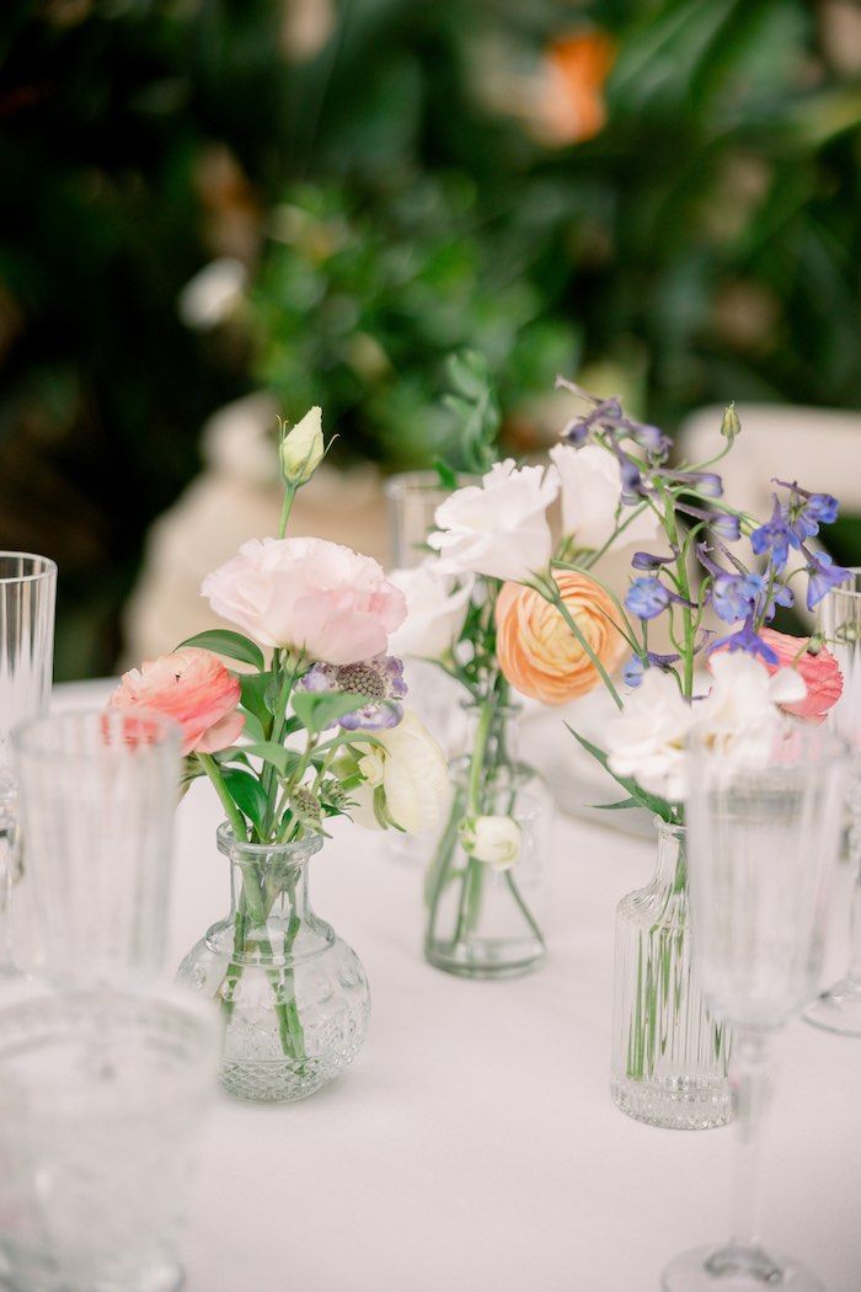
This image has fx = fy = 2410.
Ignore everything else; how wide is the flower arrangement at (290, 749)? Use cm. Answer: 13.1 centimetres
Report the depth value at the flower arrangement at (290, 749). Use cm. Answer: 93.0 centimetres
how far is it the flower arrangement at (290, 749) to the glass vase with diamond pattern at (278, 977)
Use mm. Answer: 92 millimetres
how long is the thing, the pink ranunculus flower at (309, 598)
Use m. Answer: 0.075 metres
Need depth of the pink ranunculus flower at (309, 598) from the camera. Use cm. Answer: 89.8 centimetres
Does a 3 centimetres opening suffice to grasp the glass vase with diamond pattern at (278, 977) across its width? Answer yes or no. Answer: no
